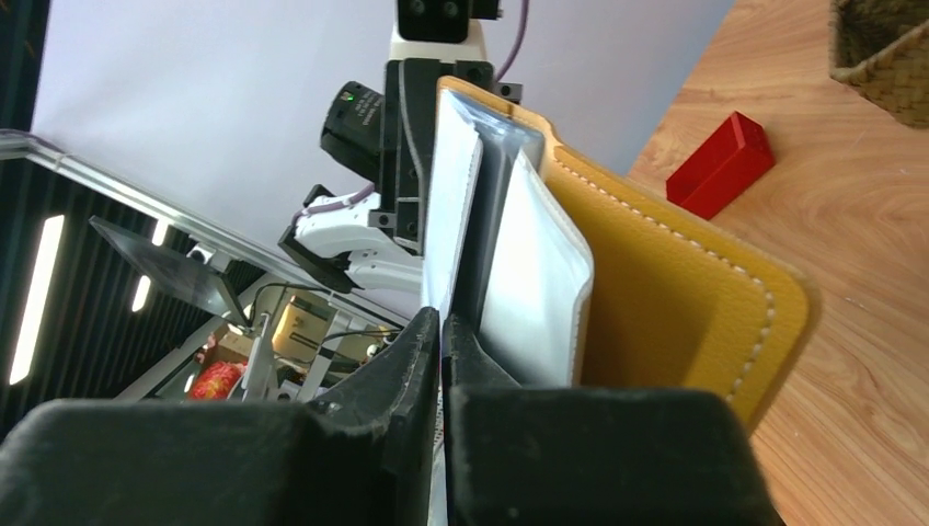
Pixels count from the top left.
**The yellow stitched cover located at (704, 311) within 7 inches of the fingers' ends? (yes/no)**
yes

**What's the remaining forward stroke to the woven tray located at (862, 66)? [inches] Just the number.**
6.9

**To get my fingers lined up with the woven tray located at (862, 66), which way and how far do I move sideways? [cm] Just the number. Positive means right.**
+23.6

